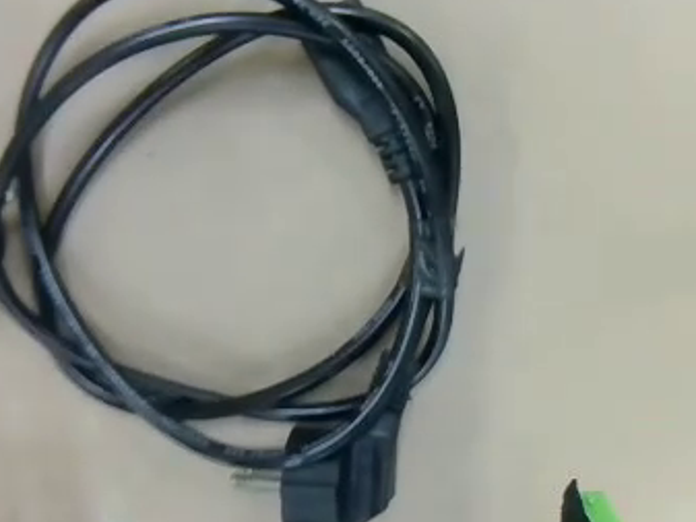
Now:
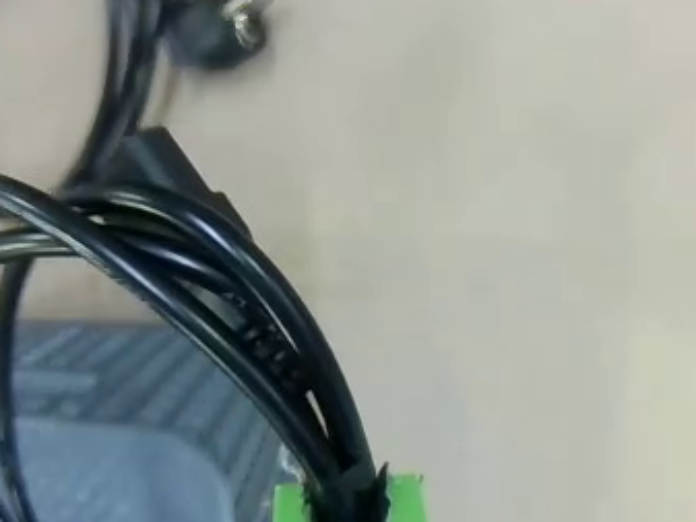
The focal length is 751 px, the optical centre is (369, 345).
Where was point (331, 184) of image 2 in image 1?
[104, 428]
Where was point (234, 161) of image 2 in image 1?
out of view
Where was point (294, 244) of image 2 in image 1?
[72, 501]
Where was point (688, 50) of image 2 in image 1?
[540, 211]
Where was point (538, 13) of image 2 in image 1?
[338, 188]
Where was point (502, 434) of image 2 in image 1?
out of view
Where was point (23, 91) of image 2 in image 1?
out of view
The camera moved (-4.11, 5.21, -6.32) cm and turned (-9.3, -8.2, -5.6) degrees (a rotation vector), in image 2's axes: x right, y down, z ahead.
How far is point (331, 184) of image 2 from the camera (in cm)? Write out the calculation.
Match in image 1: (104, 428)
Lens distortion: too large to triangulate
Depth ≈ 33.5 cm
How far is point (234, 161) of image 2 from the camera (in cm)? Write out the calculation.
Match in image 1: out of view, so can't triangulate
Depth ≈ 33.7 cm
